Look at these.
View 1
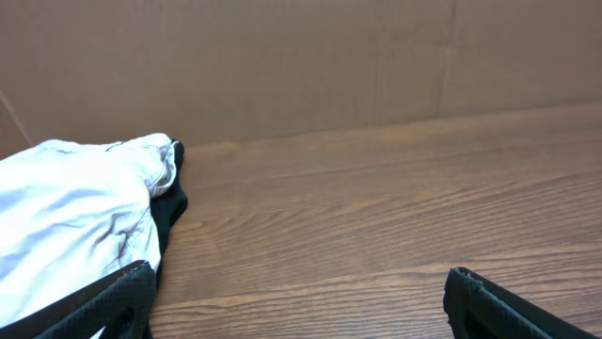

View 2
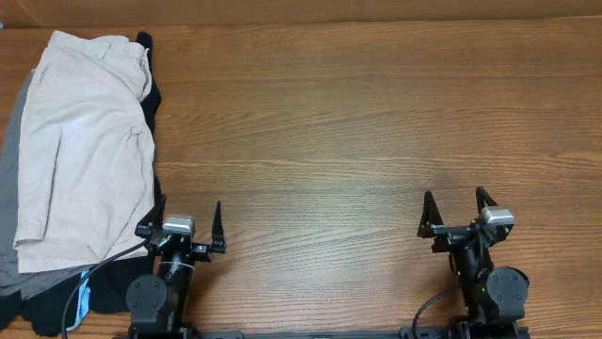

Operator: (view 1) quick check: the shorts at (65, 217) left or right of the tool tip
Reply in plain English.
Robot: Relative to the end effector, the shorts at (65, 217) falls on the left.
